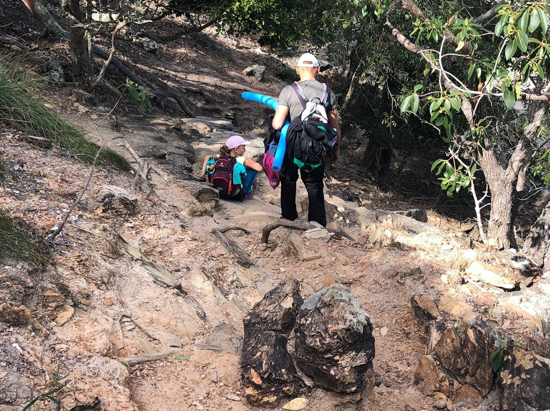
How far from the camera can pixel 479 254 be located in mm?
4822

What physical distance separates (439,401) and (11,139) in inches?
178

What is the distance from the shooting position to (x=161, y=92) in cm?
1045

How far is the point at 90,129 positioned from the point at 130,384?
5.07 metres

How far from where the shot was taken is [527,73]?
3534 millimetres

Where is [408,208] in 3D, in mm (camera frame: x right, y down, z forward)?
(2943, 70, 10883)

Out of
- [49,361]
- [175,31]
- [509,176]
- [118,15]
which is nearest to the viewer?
[49,361]

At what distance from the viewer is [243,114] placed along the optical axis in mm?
12757

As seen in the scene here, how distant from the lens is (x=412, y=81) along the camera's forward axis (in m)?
9.81

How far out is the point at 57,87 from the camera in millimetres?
7770

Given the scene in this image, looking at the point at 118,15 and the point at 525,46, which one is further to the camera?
the point at 118,15

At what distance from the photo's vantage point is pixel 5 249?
314 cm

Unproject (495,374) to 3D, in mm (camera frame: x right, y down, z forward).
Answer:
(1381, 1065, 3099)

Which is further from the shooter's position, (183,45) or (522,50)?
(183,45)

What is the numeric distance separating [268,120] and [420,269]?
6.80 ft

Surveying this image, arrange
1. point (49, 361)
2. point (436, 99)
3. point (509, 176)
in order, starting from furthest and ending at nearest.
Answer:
point (509, 176), point (436, 99), point (49, 361)

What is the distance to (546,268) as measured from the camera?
645 centimetres

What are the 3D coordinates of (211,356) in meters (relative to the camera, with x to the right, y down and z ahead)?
(-0.41, 0.98, 3.18)

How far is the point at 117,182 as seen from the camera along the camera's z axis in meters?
5.35

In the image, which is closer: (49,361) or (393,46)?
(49,361)

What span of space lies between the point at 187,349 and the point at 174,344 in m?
0.09

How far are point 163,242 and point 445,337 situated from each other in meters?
2.55

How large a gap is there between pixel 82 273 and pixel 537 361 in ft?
9.88
